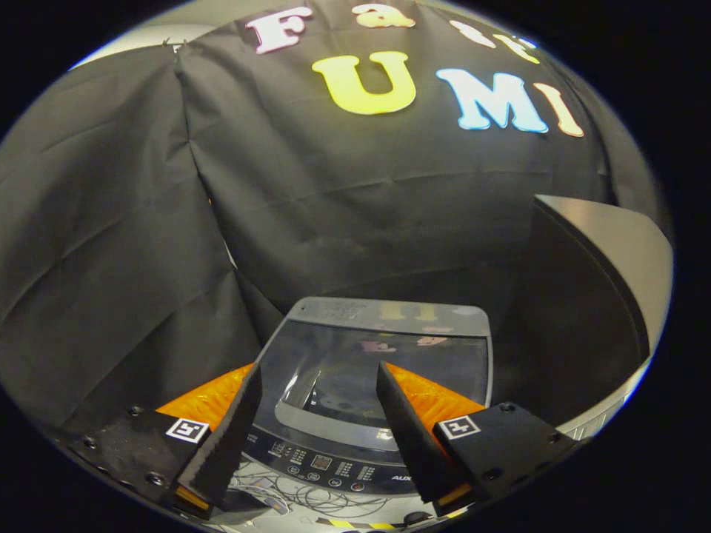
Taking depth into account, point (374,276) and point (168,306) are 694 mm apart.
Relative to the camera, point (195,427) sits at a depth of 56 mm.
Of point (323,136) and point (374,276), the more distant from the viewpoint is point (374,276).
